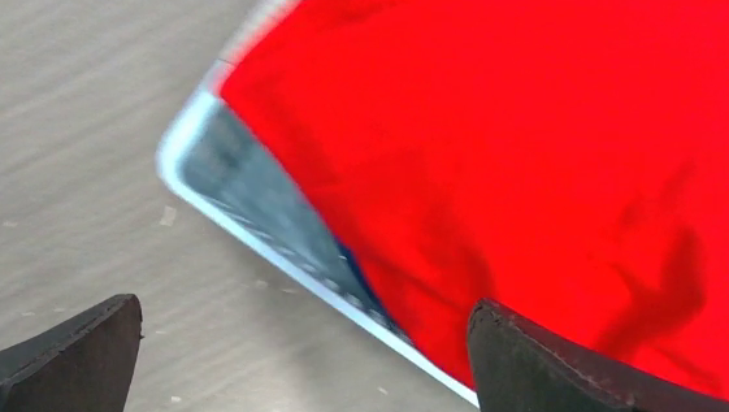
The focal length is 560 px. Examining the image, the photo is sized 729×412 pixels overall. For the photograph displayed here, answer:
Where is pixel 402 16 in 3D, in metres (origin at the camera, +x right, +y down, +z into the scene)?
(0.013, -0.067, 0.204)

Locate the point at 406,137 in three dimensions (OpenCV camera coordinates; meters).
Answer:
(0.014, -0.024, 0.206)

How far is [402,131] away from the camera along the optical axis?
20.5 cm

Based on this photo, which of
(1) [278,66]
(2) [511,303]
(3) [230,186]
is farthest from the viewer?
(3) [230,186]

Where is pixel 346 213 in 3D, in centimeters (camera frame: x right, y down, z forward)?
(-0.7, 0.3, 21.7)

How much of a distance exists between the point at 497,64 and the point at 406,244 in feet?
0.24

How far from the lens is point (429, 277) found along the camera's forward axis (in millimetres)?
224

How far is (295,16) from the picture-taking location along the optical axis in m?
0.21

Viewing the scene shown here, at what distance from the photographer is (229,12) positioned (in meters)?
0.36

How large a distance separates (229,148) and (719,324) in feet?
0.77

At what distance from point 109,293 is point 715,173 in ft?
1.02

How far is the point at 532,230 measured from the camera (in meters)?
0.22

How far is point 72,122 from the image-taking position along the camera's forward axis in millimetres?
345

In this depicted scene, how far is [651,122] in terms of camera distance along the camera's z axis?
0.708ft

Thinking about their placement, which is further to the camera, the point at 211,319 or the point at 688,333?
the point at 211,319

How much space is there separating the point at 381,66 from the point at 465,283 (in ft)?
0.29

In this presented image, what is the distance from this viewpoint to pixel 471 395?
254mm

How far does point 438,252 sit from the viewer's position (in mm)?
219

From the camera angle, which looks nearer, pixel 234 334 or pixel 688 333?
pixel 688 333

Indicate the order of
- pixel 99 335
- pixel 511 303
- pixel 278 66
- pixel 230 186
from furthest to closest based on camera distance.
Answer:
pixel 230 186 → pixel 511 303 → pixel 278 66 → pixel 99 335

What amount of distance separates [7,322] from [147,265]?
9.6cm
